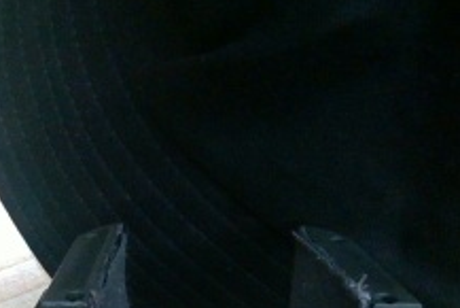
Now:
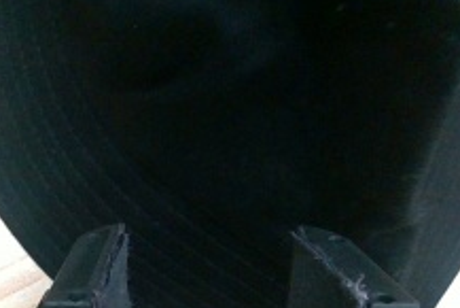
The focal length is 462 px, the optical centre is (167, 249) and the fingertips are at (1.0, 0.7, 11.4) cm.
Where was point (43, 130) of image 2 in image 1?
[67, 110]
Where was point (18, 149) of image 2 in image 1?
[35, 131]
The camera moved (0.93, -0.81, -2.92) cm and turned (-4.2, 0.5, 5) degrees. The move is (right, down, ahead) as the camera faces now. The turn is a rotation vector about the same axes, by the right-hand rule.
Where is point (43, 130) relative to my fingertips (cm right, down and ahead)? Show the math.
Match in image 1: (67, 110)
Lens distortion: small
Without the rotation = (67, 110) rotated by (4.2, -0.5, -5) degrees = (47, 82)
Disparity in y = 82 - 130 = -48 px
Pixels from centre = 82 - 249 = -167 px
Depth = (focal length · move down - pixels from centre · move ahead) / disparity = (462 · (-0.81) - (-167) · (-2.92)) / (-48) = (-374.22 - 487.64) / (-48) = -861.86 / (-48) = 18.0 cm
Right of the camera = (x - centre x) · depth / focal length = (43 - 167) · 18.0 / 462 = -4.8 cm
Down from the camera = (y - centre y) · depth / focal length = (130 - 249) · 18.0 / 462 = -4.6 cm
Offset = (right, down, depth) - fingertips = (-4.8, -4.6, 18.0) - (1.0, 0.7, 11.4) = (-5.8, -5.3, 6.6) cm
Between the fingers? no
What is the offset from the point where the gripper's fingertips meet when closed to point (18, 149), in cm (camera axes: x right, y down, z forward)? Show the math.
Match in image 1: (35, 131)
Lens distortion: small
Without the rotation = (35, 131) rotated by (4.2, -0.5, -5) degrees = (16, 106)
Disparity in y = 106 - 149 = -43 px
Pixels from centre = 106 - 249 = -143 px
Depth = (focal length · move down - pixels from centre · move ahead) / disparity = (462 · (-0.81) - (-143) · (-2.92)) / (-43) = (-374.22 - 417.56) / (-43) = -791.78 / (-43) = 18.4 cm
Right of the camera = (x - centre x) · depth / focal length = (18 - 167) · 18.4 / 462 = -5.9 cm
Down from the camera = (y - centre y) · depth / focal length = (149 - 249) · 18.4 / 462 = -4.0 cm
Offset = (right, down, depth) - fingertips = (-5.9, -4.0, 18.4) - (1.0, 0.7, 11.4) = (-6.9, -4.7, 7.0) cm
Between the fingers? no
